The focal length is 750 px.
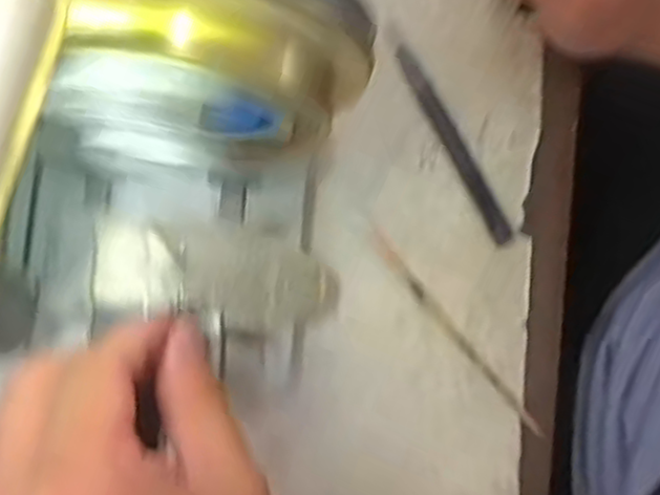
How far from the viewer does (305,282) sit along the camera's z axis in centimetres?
39.0

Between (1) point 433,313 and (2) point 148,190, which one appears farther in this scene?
(1) point 433,313

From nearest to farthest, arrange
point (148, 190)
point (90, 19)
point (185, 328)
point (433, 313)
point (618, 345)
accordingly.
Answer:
point (90, 19) → point (185, 328) → point (148, 190) → point (433, 313) → point (618, 345)

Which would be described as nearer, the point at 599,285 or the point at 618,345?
the point at 618,345

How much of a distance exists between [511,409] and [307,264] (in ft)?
0.44

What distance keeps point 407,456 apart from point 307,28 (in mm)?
248

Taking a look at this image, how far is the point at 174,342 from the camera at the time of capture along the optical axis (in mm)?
256

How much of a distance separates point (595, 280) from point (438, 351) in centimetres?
23.9

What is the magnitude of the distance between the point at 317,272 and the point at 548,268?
0.13 m

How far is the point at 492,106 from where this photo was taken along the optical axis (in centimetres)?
43.6

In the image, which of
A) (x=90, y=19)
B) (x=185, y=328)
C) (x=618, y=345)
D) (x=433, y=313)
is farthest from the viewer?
(x=618, y=345)

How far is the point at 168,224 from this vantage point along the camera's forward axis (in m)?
0.38

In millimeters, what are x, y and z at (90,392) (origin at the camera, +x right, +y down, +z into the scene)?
(-70, 43, 218)

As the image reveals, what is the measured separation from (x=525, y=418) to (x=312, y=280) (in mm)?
135

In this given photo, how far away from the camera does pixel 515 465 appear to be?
400mm

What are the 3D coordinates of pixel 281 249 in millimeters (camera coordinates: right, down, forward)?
(-25, 1, 389)

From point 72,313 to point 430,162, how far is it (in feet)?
0.69

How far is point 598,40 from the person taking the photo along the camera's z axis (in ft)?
1.33

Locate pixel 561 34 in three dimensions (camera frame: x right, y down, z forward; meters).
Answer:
(0.122, -0.113, 0.403)

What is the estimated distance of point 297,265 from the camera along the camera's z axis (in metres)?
0.39

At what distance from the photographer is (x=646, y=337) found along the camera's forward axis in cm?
46.7

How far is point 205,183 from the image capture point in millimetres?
385

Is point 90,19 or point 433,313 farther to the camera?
point 433,313
